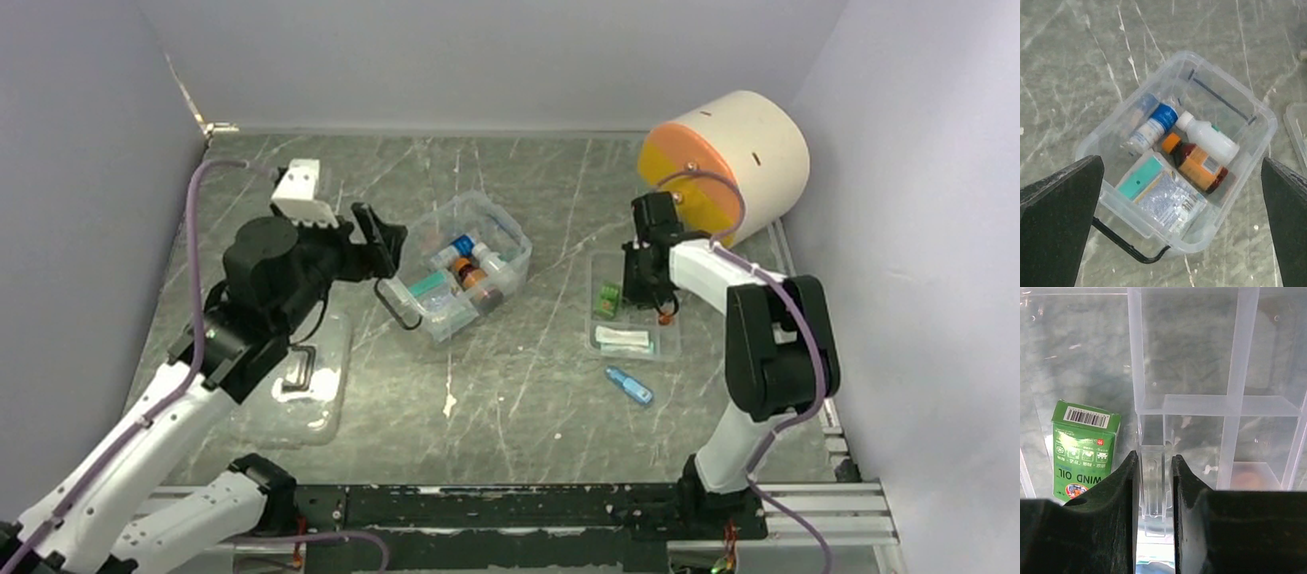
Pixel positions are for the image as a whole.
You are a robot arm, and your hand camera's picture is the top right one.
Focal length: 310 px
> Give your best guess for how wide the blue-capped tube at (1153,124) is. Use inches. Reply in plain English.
The physical width of the blue-capped tube at (1153,124) comes out to 1.2 inches.
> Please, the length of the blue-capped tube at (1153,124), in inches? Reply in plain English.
Physically, the blue-capped tube at (1153,124) is about 3.5 inches in length.
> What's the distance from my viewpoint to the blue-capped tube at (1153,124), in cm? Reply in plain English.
The blue-capped tube at (1153,124) sits 44.9 centimetres from the camera.
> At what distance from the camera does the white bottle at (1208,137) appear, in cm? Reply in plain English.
In this image, the depth of the white bottle at (1208,137) is roughly 45.3 centimetres.
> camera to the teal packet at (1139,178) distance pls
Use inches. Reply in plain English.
The teal packet at (1139,178) is at a depth of 15.8 inches.
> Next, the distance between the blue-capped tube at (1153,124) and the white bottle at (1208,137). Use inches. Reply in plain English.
The real-world distance between the blue-capped tube at (1153,124) and the white bottle at (1208,137) is approximately 3.3 inches.
